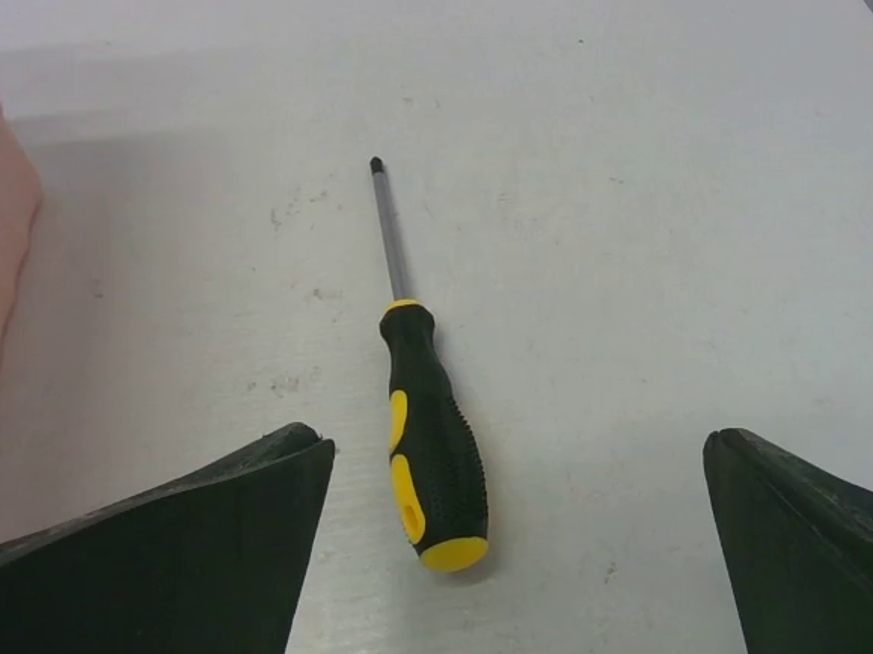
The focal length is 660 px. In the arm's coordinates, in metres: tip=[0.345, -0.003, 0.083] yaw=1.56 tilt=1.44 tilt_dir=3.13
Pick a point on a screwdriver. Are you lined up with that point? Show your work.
Screwdriver: pixel (438, 473)
Going straight down, the gripper lands at: (521, 546)
Gap right in the image ≈ -0.026 m
Gap up in the image ≈ 0.015 m
Image right, in the arm's axes = (cos(yaw), sin(yaw)) = (cos(1.56), sin(1.56)) = (0.011, 1.000)
Image up, in the arm's axes = (-sin(yaw), cos(yaw)) = (-1.000, 0.011)
Move = gap right × image right + gap up × image up = -0.026 × (0.011, 1.000) + 0.015 × (-1.000, 0.011) = (-0.015, -0.026) m
Goal = tip + move = (0.345, -0.003) + (-0.015, -0.026) = (0.330, -0.029) m
Length of the move = √((-0.015)² + (-0.026)²) = 0.030 m
Lined up (within 0.02 m)? 0.030 ≥ 0.02, so no
